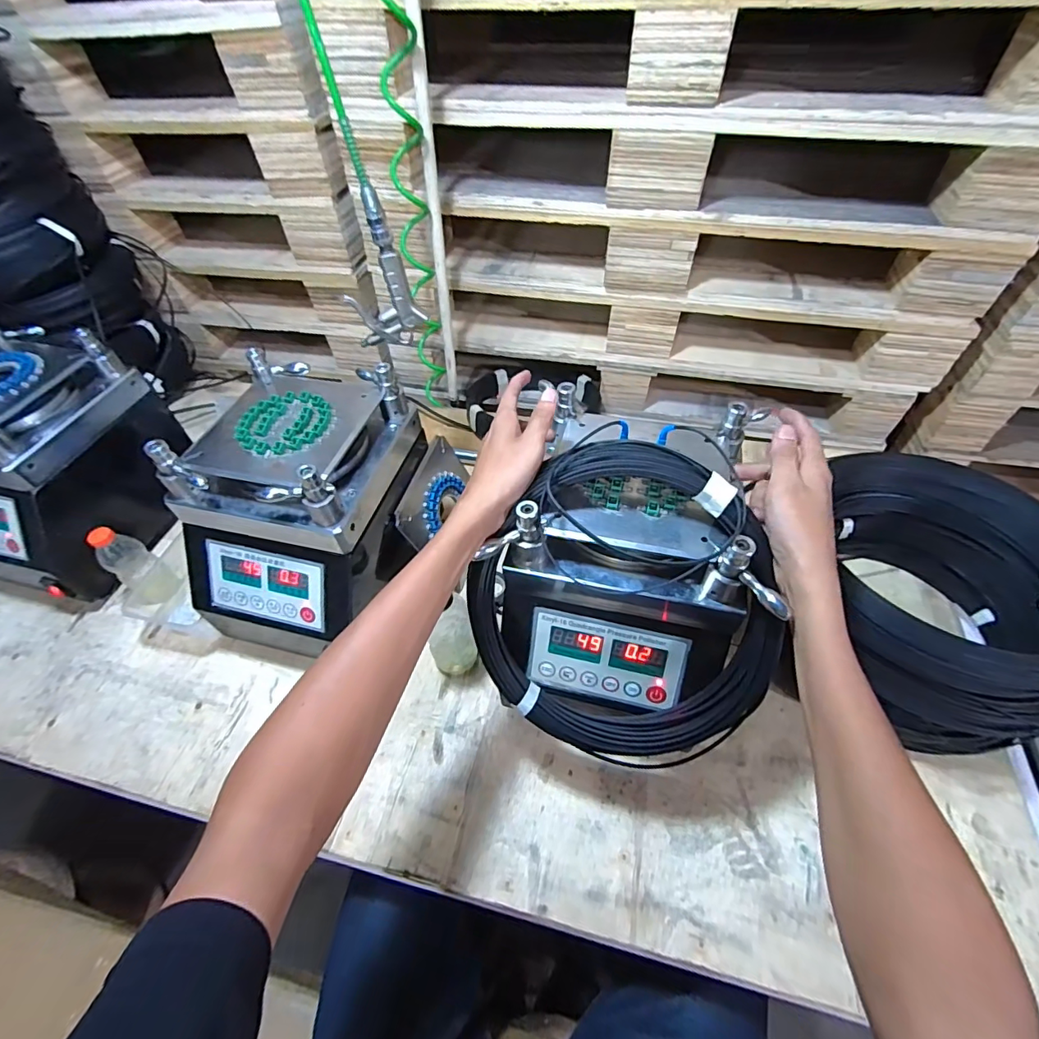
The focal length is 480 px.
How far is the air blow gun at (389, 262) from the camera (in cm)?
58.0
